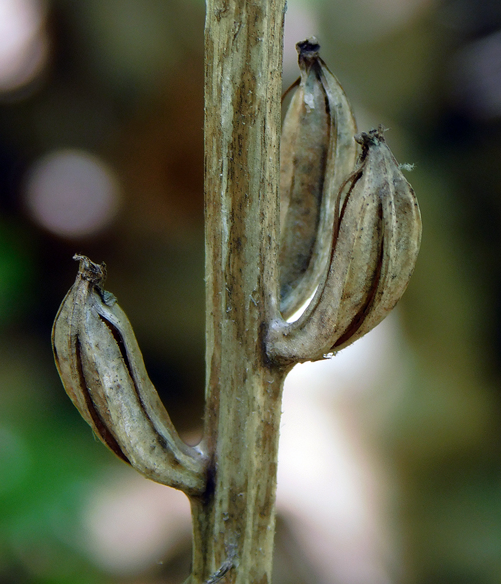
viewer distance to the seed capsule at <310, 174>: 5.8 cm.
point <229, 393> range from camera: 5.5 cm.
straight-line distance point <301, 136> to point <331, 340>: 1.4 cm.
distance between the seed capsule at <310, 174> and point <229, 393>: 1.5 cm.
